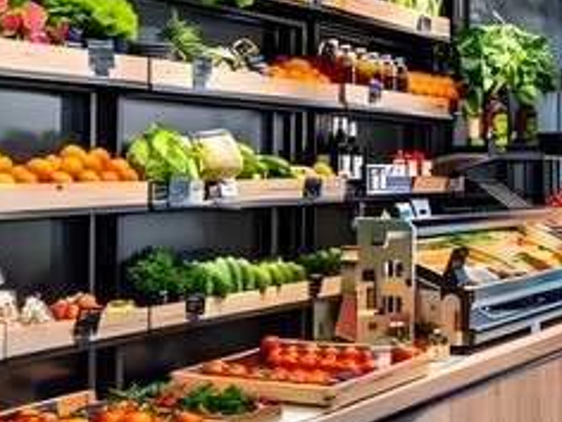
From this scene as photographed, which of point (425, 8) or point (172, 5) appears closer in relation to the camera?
point (172, 5)

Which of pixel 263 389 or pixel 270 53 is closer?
pixel 263 389

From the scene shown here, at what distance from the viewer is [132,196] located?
3960 mm

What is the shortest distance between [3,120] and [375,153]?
2.65 meters

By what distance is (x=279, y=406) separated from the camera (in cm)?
313

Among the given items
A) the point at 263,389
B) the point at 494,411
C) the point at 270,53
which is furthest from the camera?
the point at 270,53

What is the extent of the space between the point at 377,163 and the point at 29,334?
2.98 m

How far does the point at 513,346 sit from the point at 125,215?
1.51 meters

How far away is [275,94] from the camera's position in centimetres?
480

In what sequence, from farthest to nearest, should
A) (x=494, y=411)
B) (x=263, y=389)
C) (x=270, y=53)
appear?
(x=270, y=53), (x=494, y=411), (x=263, y=389)

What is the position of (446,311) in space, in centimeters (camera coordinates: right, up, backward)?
(58, -35, -403)

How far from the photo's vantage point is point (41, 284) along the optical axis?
4.11 metres

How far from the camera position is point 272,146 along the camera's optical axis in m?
5.30

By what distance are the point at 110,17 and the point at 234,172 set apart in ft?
2.53

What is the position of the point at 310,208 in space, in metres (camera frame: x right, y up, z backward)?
(0.14, 0.01, -5.44)

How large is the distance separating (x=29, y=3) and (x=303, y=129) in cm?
196

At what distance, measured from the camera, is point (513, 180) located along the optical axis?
7784 mm

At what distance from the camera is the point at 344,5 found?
5318 mm

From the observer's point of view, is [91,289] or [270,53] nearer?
[91,289]

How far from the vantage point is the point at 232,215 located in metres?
5.06

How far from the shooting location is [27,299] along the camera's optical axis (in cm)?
389

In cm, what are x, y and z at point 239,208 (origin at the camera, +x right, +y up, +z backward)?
(-16, 1, -461)

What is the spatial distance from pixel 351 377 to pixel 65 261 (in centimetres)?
131
